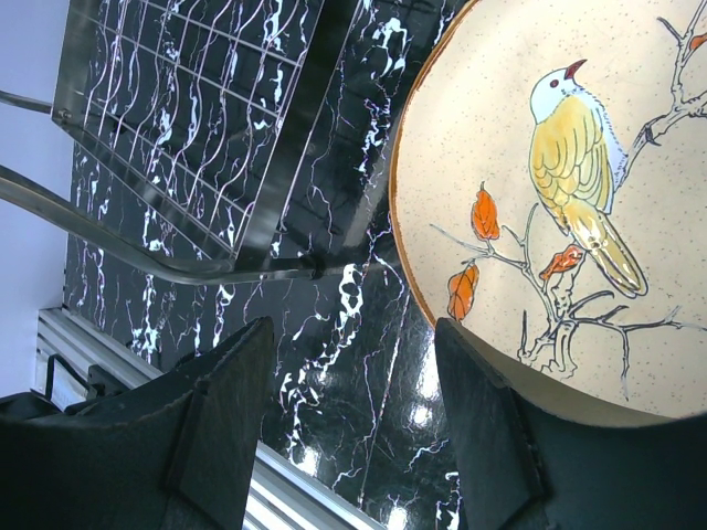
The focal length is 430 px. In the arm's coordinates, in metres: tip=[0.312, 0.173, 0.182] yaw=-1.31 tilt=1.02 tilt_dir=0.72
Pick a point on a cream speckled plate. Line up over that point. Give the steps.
Cream speckled plate: at (548, 182)
Going straight down, the gripper lands at: (450, 307)
Gap right in the image ~ 0.047 m
Gap up in the image ~ 0.058 m
Image right, in the arm's axes = (cos(yaw), sin(yaw)) = (cos(-1.31), sin(-1.31)) = (0.258, -0.966)
Image up, in the arm's axes = (-sin(yaw), cos(yaw)) = (0.966, 0.258)
Move = gap right * image right + gap up * image up = 0.047 * (0.258, -0.966) + 0.058 * (0.966, 0.258) = (0.068, -0.030) m
Goal = tip + move = (0.312, 0.173) + (0.068, -0.030) = (0.380, 0.143) m
Length of the move = sqrt(0.068**2 + (-0.030)**2) = 0.074 m
Lined up before the move (within 0.02 m)? 0.074 >= 0.02, so no
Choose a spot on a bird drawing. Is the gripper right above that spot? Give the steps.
Bird drawing: at (578, 157)
Going straight down, the gripper lands at: (450, 307)
Gap right in the image ~ 0.059 m
Gap up in the image ~ 0.067 m
Image right, in the arm's axes = (cos(yaw), sin(yaw)) = (cos(-1.31), sin(-1.31)) = (0.258, -0.966)
Image up, in the arm's axes = (-sin(yaw), cos(yaw)) = (0.966, 0.258)
Move = gap right * image right + gap up * image up = 0.059 * (0.258, -0.966) + 0.067 * (0.966, 0.258) = (0.080, -0.040) m
Goal = tip + move = (0.312, 0.173) + (0.080, -0.040) = (0.392, 0.133) m
Length of the move = sqrt(0.080**2 + (-0.040)**2) = 0.089 m
Lined up (within 0.02 m)? 0.089 >= 0.02, so no
